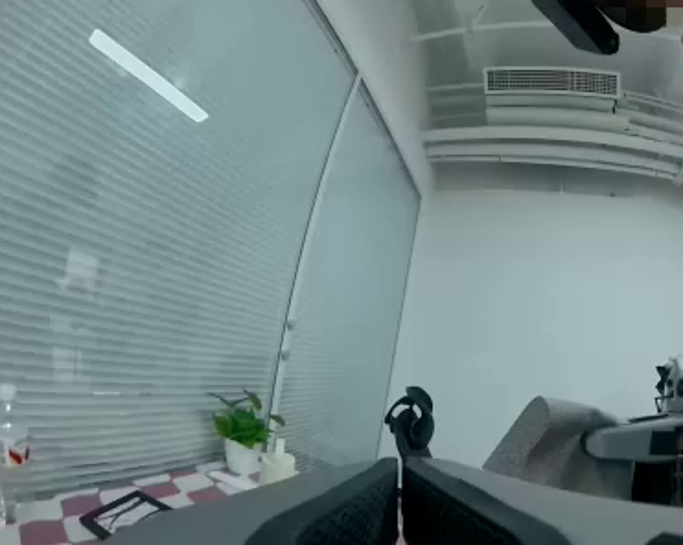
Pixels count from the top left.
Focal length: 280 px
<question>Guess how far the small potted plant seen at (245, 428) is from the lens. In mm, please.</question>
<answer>674 mm</answer>
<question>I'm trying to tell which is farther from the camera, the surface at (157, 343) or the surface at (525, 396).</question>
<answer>the surface at (525, 396)</answer>
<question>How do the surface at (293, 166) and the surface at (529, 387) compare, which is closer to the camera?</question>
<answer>the surface at (293, 166)</answer>
